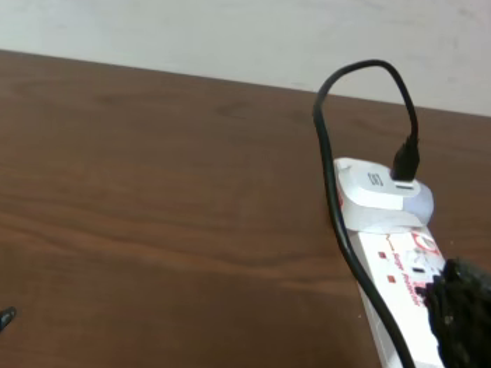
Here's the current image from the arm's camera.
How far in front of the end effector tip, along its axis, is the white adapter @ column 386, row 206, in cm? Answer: 21.2 cm forward.
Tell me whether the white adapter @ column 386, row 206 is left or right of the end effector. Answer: Easy: right.
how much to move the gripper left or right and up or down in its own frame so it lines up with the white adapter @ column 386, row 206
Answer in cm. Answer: Move the gripper 13.8 cm right and 11.0 cm down.
